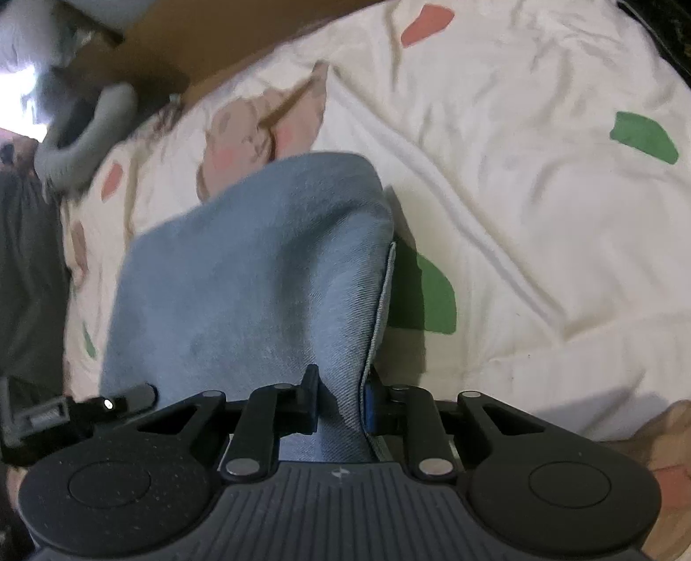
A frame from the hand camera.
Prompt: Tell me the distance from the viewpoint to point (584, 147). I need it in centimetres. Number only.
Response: 15.7

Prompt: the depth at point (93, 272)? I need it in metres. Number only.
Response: 0.474

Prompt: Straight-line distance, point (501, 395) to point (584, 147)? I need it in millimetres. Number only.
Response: 163

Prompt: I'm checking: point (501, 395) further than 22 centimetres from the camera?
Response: no

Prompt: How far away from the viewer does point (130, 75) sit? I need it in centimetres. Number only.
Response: 50.5

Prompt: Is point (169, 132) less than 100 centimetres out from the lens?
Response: yes

